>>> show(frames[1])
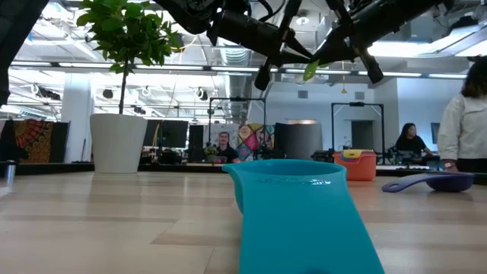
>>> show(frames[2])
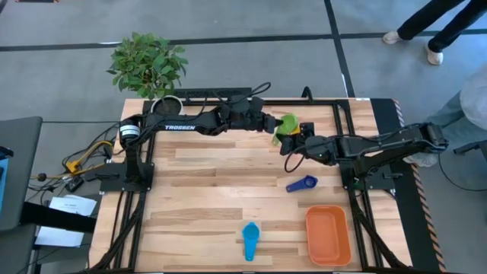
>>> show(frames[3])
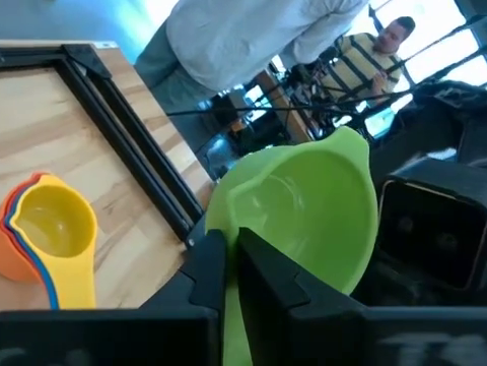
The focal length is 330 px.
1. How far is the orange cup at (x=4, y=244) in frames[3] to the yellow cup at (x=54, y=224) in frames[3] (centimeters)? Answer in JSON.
{"estimate_cm": 5.6}
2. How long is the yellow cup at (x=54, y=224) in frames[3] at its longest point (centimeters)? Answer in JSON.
{"estimate_cm": 9.7}
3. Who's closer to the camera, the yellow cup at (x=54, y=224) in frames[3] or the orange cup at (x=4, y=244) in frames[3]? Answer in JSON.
{"estimate": "orange cup"}
